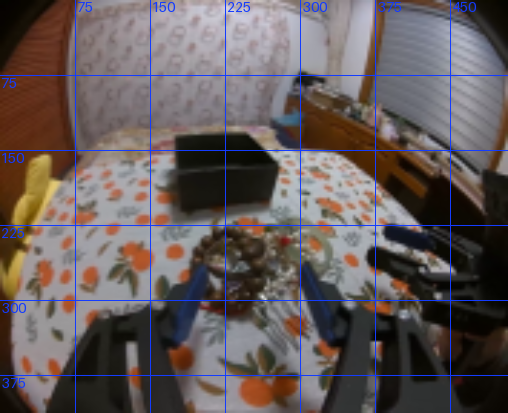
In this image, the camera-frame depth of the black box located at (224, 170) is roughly 9in.
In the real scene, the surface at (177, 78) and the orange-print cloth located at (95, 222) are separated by 77in, point to point.
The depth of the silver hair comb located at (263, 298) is 7in.
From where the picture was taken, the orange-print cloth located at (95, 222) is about 8in away.
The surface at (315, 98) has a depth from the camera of 65in.
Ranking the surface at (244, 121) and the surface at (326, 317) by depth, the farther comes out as the surface at (244, 121).
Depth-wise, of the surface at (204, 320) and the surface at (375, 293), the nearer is the surface at (204, 320).
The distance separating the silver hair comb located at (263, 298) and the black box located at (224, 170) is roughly 6in.
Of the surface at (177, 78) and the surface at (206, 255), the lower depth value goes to the surface at (206, 255).
